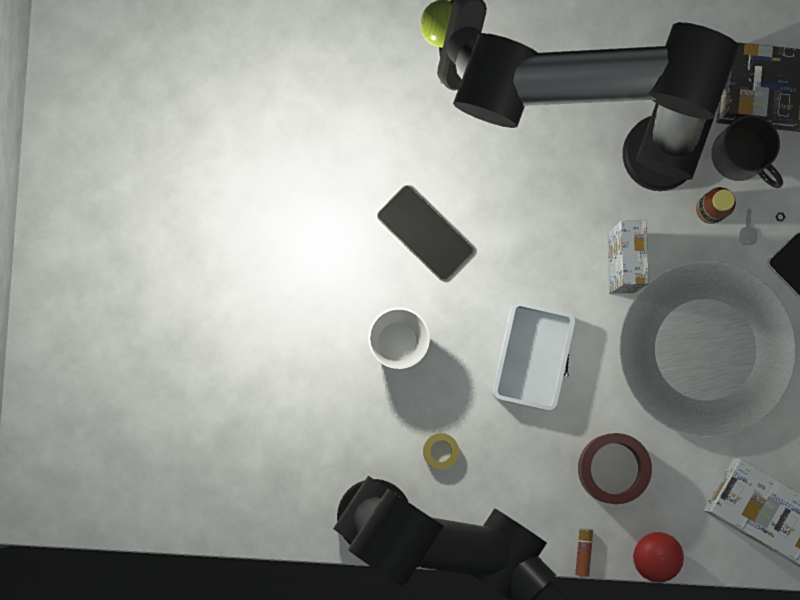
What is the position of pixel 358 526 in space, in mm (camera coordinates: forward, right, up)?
(2880, -57, -309)

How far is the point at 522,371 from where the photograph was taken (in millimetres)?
3164

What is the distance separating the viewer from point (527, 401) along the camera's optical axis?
3127 millimetres

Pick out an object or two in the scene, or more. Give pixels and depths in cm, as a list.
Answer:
- mug (747, 150): 319.7 cm

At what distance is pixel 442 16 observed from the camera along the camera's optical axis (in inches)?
110.70

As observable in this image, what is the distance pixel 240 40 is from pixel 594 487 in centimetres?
85.7

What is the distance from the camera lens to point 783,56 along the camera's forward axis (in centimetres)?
311.6

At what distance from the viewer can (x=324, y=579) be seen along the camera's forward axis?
12.870 ft

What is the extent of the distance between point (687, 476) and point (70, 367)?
93.7cm

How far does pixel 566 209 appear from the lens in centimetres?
318.8

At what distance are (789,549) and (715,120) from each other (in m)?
0.654

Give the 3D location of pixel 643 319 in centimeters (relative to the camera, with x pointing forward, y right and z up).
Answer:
(316.4, 36.5, -2.9)

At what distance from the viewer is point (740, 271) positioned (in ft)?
10.375

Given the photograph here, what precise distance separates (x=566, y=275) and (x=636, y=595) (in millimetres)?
974

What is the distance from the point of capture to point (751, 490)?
10.156ft
